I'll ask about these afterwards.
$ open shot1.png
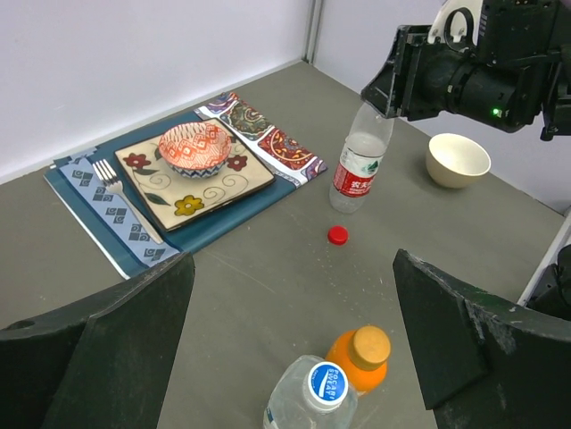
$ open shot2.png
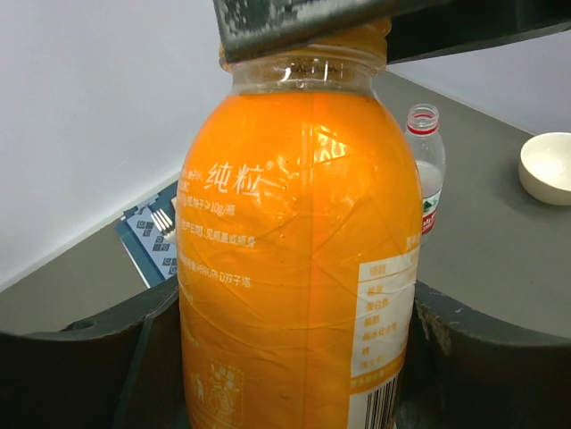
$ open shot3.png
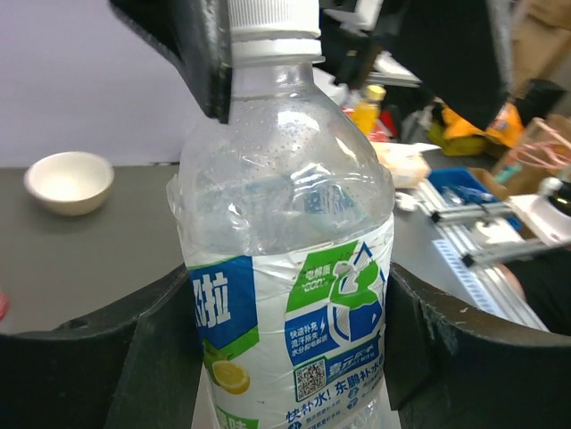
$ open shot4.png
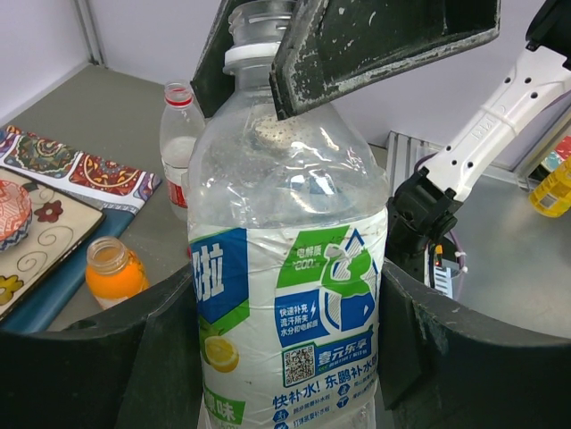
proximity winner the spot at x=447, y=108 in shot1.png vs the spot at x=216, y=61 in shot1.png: The spot at x=447, y=108 in shot1.png
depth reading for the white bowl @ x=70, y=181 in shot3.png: 58.0 centimeters
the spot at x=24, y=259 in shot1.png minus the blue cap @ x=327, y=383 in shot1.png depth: 24.3 centimeters
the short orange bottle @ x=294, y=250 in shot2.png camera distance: 7.0 centimeters
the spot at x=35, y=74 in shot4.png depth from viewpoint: 70.4 centimeters
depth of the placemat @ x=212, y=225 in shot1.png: 54.9 centimeters
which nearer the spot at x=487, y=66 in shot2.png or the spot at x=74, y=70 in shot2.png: The spot at x=74, y=70 in shot2.png
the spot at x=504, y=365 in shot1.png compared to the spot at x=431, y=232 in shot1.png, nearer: The spot at x=504, y=365 in shot1.png
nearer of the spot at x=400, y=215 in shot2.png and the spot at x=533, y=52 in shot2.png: The spot at x=400, y=215 in shot2.png
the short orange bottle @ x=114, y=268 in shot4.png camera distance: 38.2 centimeters
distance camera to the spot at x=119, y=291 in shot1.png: 10.0 centimeters
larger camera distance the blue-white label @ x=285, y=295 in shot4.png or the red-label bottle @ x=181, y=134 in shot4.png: The red-label bottle
